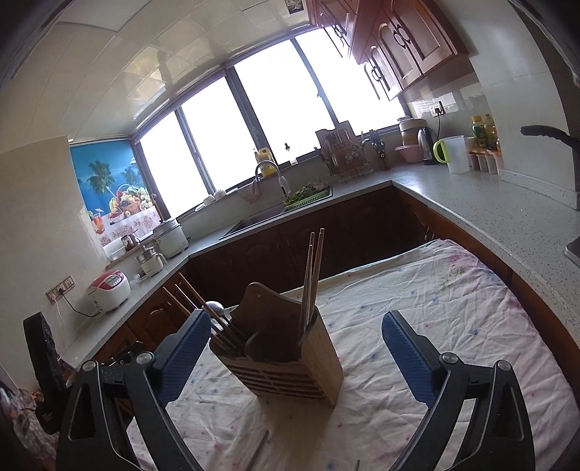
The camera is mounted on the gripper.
How much further away from here is pixel x=172, y=236 than the floral tablecloth seen at x=435, y=290?
about 1.341 m
How much distance lies between pixel x=444, y=129 and the floral tablecloth seen at x=435, y=290, point to point?
about 1.319 m
Quick one: depth of pixel x=289, y=107?
about 1.645 m
Calculate the distance from the wooden utensil holder seen at x=290, y=377 to the metal spoon seen at x=216, y=308.
about 0.149 m
Which lies at the greater depth: the metal spoon seen at x=216, y=308 or the wooden utensil holder seen at x=290, y=377?
the metal spoon
What distance separates pixel x=381, y=160 from the camera?
about 1.375 m
Say whether pixel x=459, y=208 is located less than 0.27 m from the camera that shot this. Write 1 for yes and 0 for no.
0
How far off is pixel x=201, y=68 from whoever took this picture?
about 1.448 m
